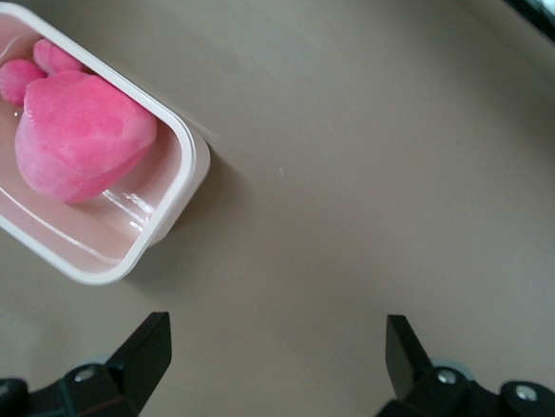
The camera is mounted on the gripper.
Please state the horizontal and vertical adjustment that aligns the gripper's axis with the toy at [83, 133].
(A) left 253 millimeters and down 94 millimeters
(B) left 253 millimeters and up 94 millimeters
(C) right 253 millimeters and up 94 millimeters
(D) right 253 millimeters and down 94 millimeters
B
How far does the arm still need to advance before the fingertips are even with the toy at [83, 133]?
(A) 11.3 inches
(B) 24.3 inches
A
